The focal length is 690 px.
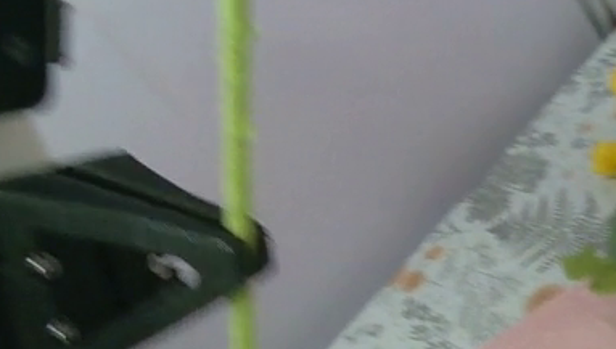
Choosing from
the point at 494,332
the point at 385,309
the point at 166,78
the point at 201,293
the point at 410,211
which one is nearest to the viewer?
the point at 201,293

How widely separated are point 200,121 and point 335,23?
0.168 metres

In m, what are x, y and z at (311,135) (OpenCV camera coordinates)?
(0.006, -0.039, 0.723)

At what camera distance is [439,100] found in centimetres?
76.9

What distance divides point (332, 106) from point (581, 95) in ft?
0.917

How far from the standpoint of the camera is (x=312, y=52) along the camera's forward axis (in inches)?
27.88

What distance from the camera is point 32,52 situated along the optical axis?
23.5 centimetres

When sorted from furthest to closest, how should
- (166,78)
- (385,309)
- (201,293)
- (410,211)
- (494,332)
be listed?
(410,211), (385,309), (166,78), (494,332), (201,293)

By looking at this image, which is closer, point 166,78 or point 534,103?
point 166,78

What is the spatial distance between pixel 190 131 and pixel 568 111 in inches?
15.89

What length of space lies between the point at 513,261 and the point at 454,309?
0.239ft

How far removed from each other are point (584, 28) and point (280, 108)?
0.399 metres

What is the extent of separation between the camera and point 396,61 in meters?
0.743

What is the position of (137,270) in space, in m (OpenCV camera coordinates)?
(-0.055, 0.032, 0.234)

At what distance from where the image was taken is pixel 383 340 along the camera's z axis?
2.239 ft

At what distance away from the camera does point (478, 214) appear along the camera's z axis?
2.369 ft

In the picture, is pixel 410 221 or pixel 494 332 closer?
pixel 494 332

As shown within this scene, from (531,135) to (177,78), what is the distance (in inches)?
15.14

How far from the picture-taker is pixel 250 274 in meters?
0.197

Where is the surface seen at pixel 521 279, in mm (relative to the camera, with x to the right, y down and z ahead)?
(196, 95, 609)

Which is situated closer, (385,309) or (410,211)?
(385,309)

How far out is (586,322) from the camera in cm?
52.1

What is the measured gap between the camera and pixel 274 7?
0.686 metres
